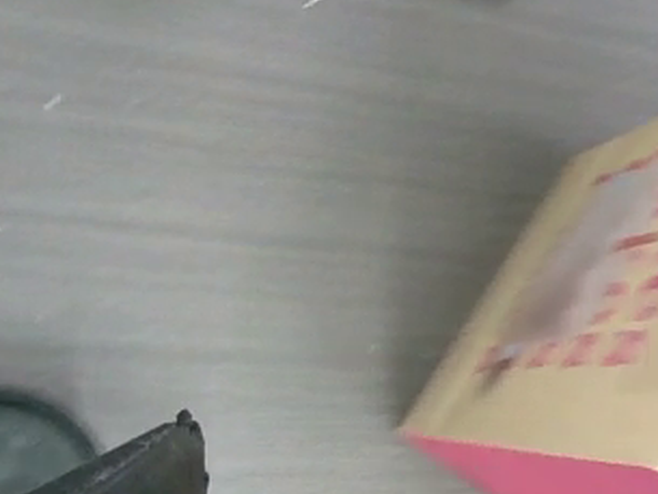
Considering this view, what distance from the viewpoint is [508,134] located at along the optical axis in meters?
0.580

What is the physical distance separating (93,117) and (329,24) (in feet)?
0.461

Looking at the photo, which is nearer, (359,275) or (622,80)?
(359,275)

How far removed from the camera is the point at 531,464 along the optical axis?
0.391 m

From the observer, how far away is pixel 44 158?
0.505m

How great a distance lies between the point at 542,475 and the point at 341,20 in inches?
11.58

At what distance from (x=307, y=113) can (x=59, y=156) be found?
133 mm

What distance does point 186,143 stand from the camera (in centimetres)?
52.5

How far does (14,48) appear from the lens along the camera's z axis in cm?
50.8

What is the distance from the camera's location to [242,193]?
20.87 inches

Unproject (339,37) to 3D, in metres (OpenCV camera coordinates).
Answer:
(0.009, -0.119, 0.557)

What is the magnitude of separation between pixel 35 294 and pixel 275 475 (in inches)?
6.07

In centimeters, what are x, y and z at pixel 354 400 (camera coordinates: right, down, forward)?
(1.6, 8.8, 53.3)

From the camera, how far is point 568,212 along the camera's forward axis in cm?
52.1

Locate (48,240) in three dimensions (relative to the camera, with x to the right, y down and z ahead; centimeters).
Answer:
(-13.8, -0.2, 50.1)

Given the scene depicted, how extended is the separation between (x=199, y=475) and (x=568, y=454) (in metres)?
0.220

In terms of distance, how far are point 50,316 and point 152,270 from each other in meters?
0.054

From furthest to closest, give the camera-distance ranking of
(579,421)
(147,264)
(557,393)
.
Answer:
(147,264), (557,393), (579,421)

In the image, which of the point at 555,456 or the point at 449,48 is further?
the point at 449,48

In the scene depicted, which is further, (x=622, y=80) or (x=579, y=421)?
(x=622, y=80)

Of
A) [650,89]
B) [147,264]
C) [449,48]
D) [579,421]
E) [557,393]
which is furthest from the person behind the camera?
[650,89]

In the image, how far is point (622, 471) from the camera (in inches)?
12.11

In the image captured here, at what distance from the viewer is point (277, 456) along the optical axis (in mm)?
518
